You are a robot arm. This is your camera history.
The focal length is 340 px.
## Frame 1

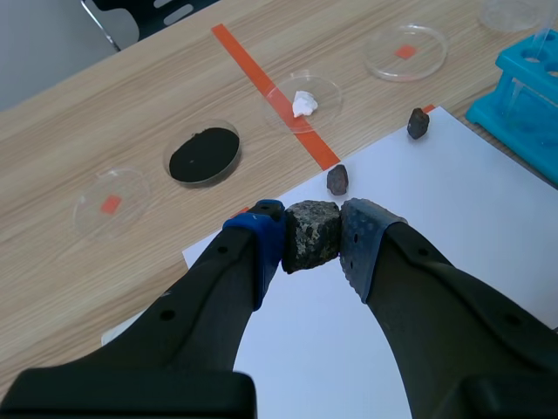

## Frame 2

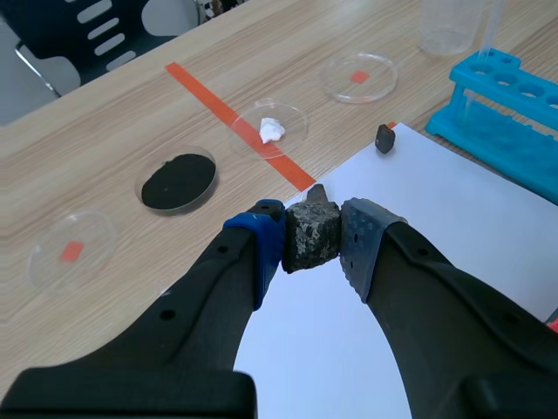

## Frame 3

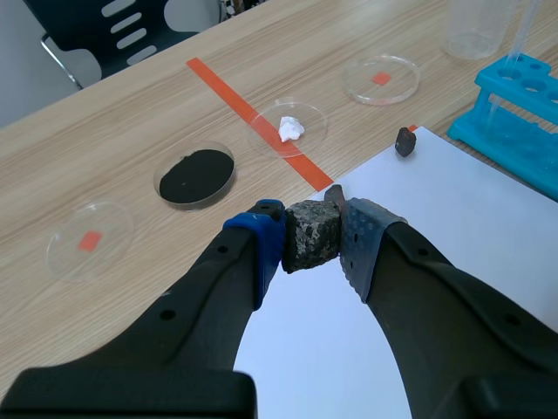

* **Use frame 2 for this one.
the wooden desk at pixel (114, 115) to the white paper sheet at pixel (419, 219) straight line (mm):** 405
